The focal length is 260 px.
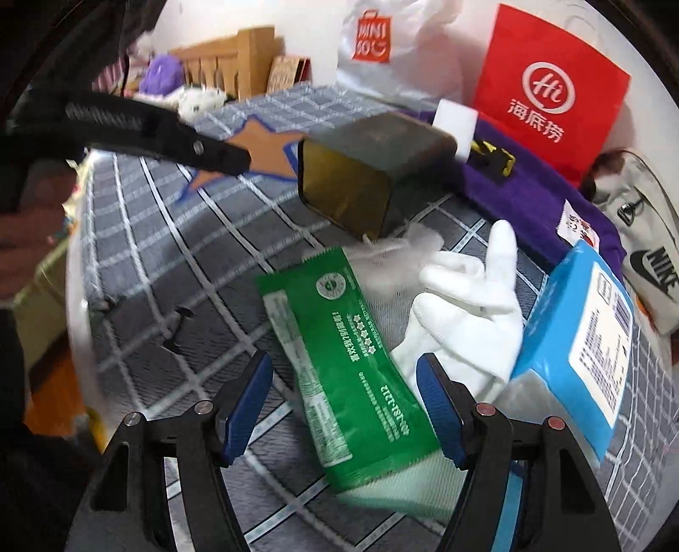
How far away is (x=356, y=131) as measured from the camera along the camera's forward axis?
0.165m

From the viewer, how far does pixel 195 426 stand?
0.062 meters

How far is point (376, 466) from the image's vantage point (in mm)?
99

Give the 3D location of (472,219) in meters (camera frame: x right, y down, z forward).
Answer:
(0.120, -0.066, 0.220)

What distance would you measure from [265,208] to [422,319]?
0.148 m

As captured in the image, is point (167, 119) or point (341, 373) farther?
point (341, 373)

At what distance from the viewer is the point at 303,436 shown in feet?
0.382

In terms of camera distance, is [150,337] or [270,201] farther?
[270,201]

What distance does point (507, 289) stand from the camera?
11.6 centimetres

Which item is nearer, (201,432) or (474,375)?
(201,432)

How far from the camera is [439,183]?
8.39 inches

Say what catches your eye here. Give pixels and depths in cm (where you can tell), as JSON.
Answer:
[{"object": "yellow pouch", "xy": [492, 155], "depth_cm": 26.2}, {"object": "blue tissue pack", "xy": [582, 344]}, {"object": "white glove", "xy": [467, 314], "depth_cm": 11.8}, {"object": "green packet", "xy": [348, 361], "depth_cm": 12.5}]

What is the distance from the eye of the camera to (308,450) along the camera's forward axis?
0.371 feet

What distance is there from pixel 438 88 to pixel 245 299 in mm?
427

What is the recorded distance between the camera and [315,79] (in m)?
0.616

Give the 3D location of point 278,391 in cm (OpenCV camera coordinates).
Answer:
(-3.5, 5.4, 12.8)

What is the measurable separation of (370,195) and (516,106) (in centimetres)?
35.3

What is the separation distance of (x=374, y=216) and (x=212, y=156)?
4.23 inches
